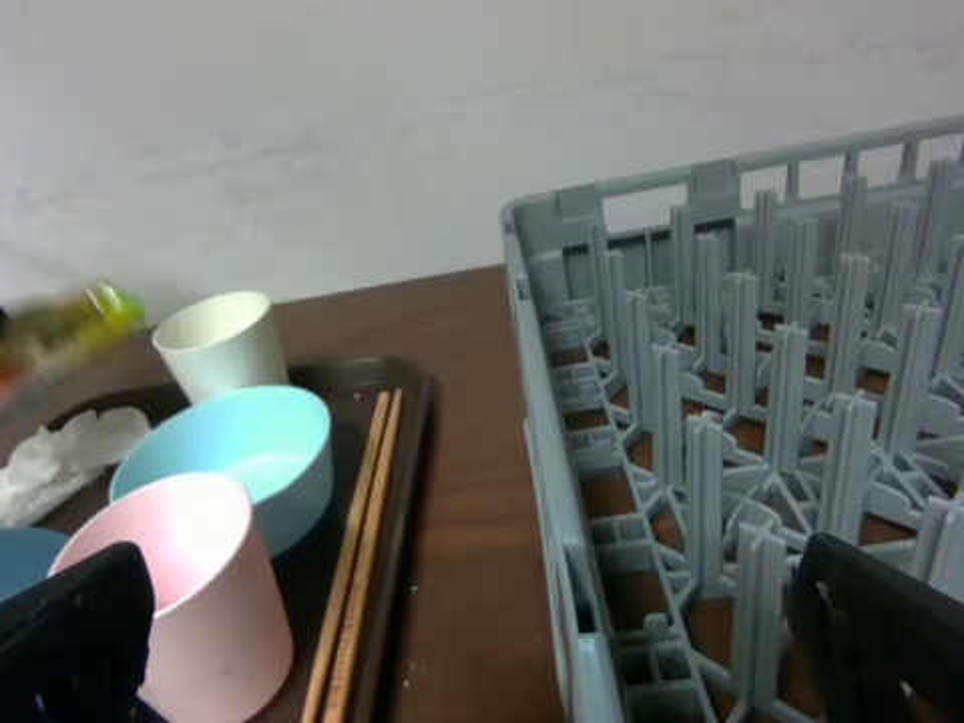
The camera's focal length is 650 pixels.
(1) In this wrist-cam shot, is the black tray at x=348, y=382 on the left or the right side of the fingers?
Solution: left
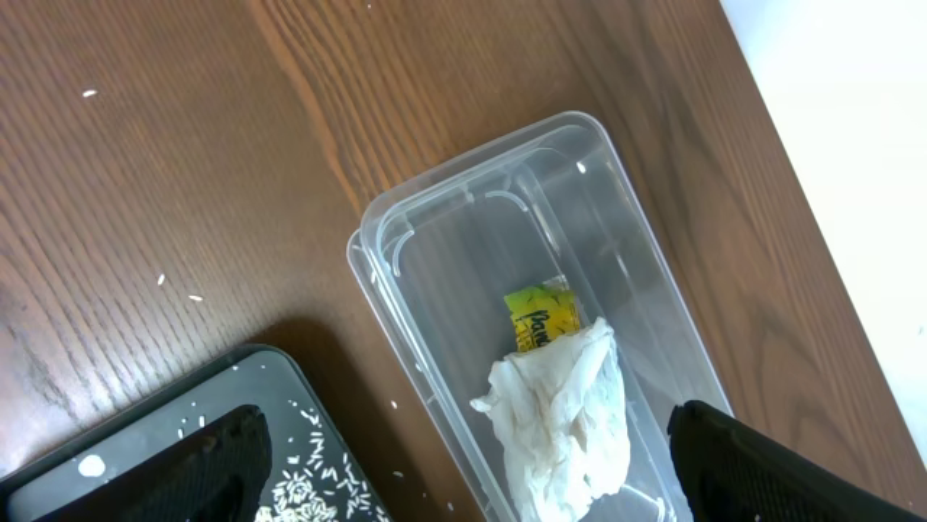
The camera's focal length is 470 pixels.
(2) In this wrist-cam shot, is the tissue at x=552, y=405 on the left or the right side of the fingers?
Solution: right
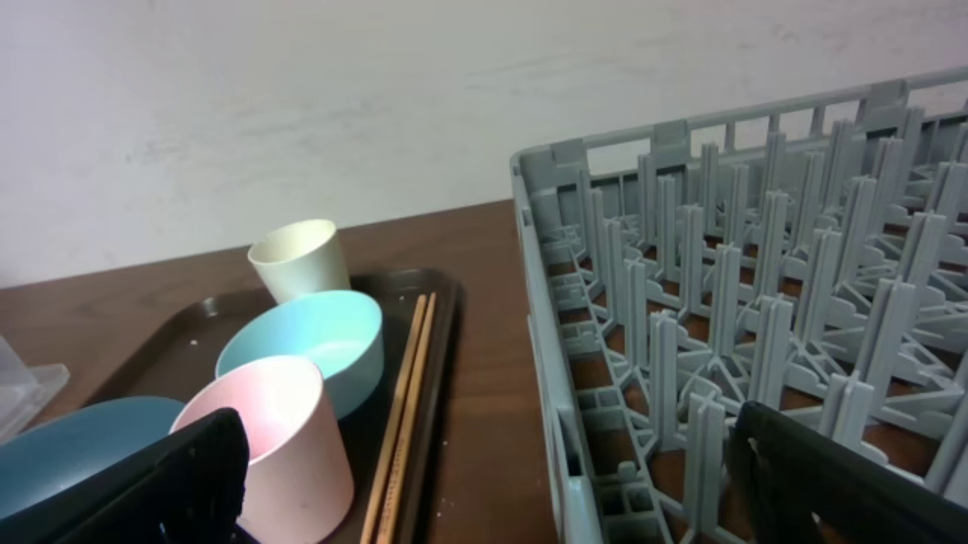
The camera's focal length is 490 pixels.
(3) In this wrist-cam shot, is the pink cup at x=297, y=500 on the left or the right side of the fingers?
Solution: left
